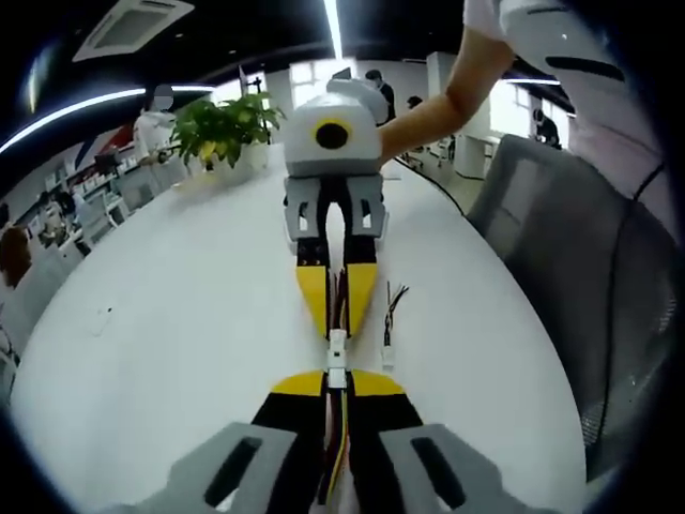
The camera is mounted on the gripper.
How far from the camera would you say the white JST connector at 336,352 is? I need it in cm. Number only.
12.8
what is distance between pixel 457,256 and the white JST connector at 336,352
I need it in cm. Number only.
20.9
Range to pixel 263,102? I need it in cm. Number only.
52.8
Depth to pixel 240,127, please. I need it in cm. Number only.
52.9
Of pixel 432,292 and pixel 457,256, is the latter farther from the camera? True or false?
true
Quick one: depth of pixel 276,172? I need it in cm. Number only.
69.1
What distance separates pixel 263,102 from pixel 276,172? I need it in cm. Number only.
25.0
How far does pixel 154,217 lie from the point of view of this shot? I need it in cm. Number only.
55.5
